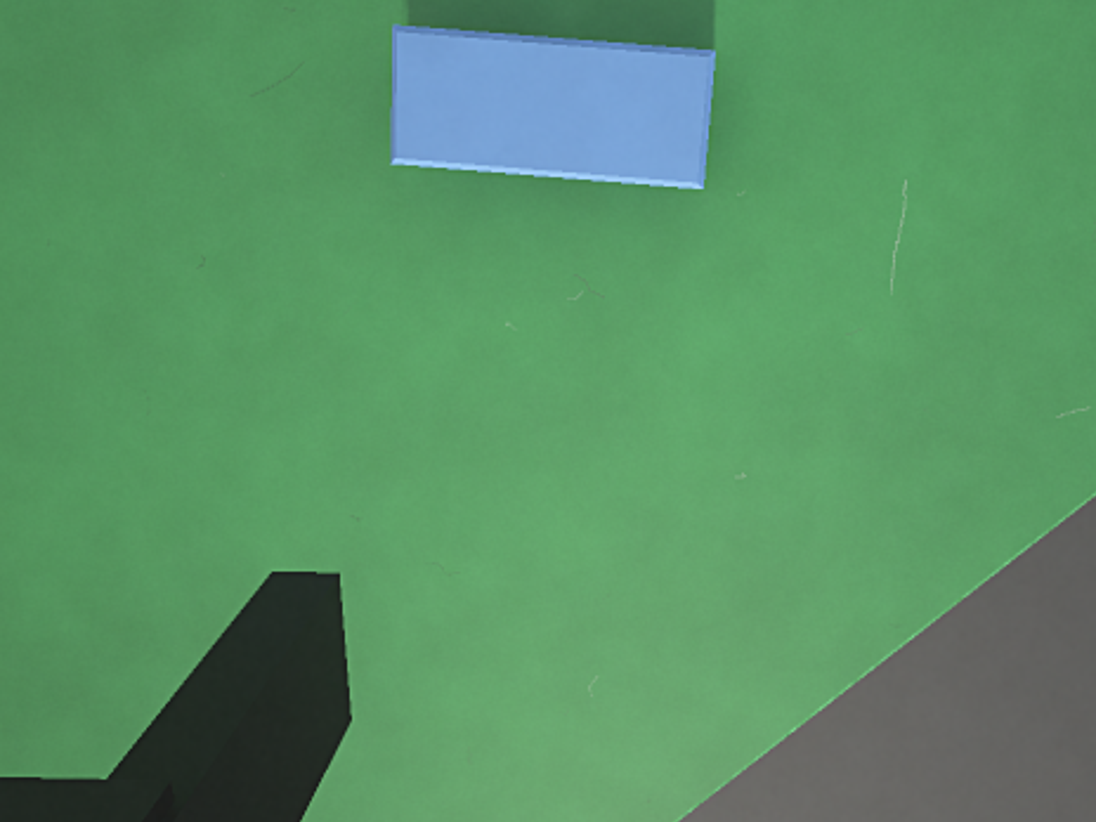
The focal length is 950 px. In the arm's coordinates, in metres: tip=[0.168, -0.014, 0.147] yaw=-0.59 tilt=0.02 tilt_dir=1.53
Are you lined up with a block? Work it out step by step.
Block: at (551, 107)
Going straight down, the gripper lands at: (729, 355)
Gap right in the image ≈ -0.038 m
Gap up in the image ≈ 0.059 m
Image right, in the arm's axes = (cos(yaw), sin(yaw)) = (cos(-0.59), sin(-0.59)) = (0.831, -0.556)
Image up, in the arm's axes = (-sin(yaw), cos(yaw)) = (0.556, 0.831)
Move = gap right × image right + gap up × image up = -0.038 × (0.831, -0.556) + 0.059 × (0.556, 0.831) = (0.001, 0.070) m
Goal = tip + move = (0.168, -0.014) + (0.001, 0.070) = (0.169, 0.056) m
Length of the move = √(0.001² + 0.070²) = 0.070 m
Lined up (within 0.02 m)? 0.070 ≥ 0.02, so no
